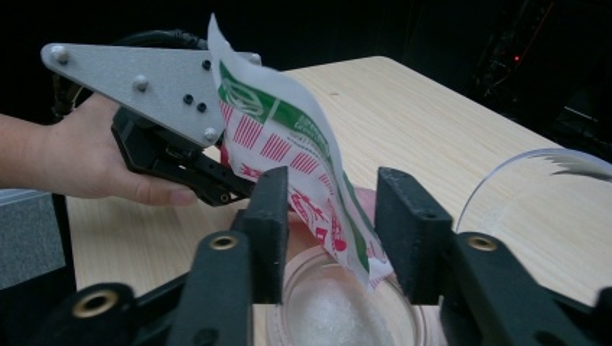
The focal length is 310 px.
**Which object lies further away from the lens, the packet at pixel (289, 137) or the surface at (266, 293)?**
packet at pixel (289, 137)

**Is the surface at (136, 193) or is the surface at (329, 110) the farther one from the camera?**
surface at (329, 110)

